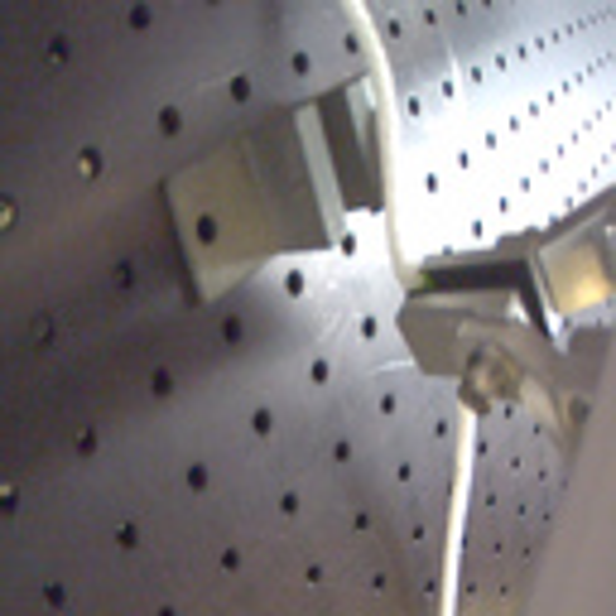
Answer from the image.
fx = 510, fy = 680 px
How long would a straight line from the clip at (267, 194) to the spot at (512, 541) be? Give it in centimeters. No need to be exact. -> 20 cm
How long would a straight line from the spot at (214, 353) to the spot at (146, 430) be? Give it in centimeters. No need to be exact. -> 3 cm
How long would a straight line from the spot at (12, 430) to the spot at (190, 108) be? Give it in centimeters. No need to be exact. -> 8 cm
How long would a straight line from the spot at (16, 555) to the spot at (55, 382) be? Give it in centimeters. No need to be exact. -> 4 cm
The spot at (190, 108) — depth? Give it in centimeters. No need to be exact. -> 14 cm
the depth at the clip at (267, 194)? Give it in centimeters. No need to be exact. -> 15 cm
